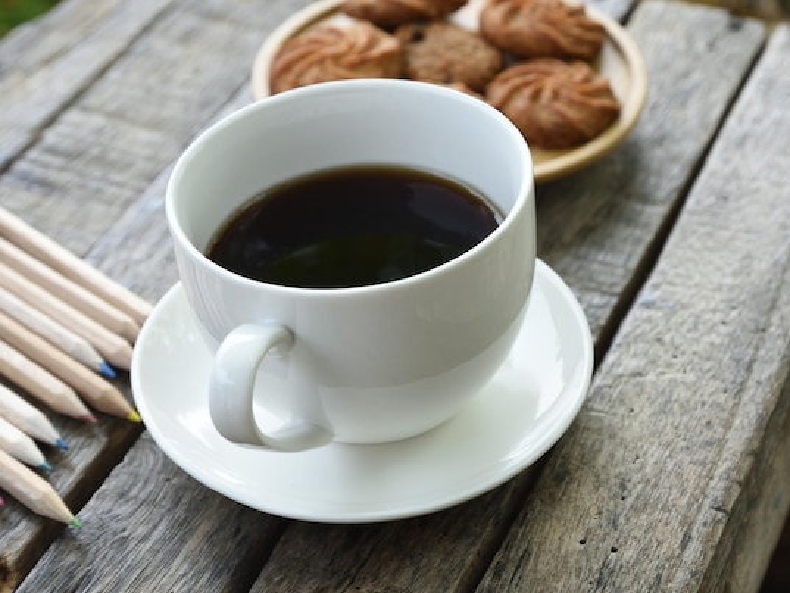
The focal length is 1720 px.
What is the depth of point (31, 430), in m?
0.519
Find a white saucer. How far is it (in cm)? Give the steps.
Position in the image: (374, 468)
Edges: (153, 437), (577, 411)
Size in the image = sqrt((577 - 153)^2 + (437 - 411)^2) = 425 px
Actual size ≈ 12.4 cm
Depth = focal length * actual size / size in the image = 1720 * 12.4 / 425 = 50.2 cm
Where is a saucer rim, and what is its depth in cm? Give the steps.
Position in the image: (409, 506)
Edges: (166, 453), (581, 400)
Size in the image = sqrt((581 - 166)^2 + (453 - 400)^2) = 418 px
Actual size ≈ 12.1 cm
Depth = focal length * actual size / size in the image = 1720 * 12.1 / 418 = 49.8 cm
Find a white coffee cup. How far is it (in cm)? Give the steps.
Position in the image: (355, 327)
Edges: (284, 448), (422, 86)
Size in the image = sqrt((422 - 284)^2 + (448 - 86)^2) = 387 px
Actual size ≈ 10.8 cm
Depth = focal length * actual size / size in the image = 1720 * 10.8 / 387 = 48.0 cm
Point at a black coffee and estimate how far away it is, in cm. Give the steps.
Position in the image: (352, 228)
Edges: (208, 249), (496, 214)
Size in the image = sqrt((496 - 208)^2 + (249 - 214)^2) = 290 px
Actual size ≈ 8.7 cm
Depth = focal length * actual size / size in the image = 1720 * 8.7 / 290 = 51.6 cm
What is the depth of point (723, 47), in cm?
70.5
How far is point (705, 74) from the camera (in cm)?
68.8
